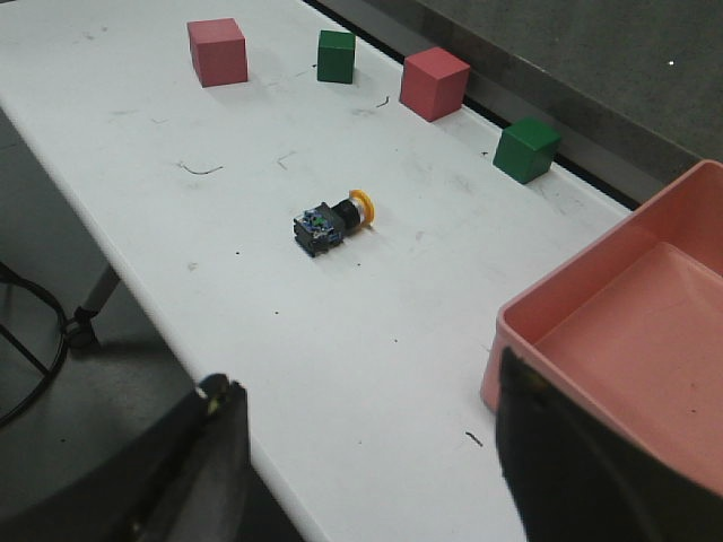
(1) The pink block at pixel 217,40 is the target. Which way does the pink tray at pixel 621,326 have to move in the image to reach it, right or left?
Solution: Left.
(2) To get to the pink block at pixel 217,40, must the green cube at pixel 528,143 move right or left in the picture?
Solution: Left.
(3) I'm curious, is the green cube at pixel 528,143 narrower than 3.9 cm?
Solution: No.
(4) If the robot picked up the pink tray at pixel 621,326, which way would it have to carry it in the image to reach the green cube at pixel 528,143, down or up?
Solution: Up.
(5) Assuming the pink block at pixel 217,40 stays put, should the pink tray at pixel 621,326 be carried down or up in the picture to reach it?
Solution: Up.
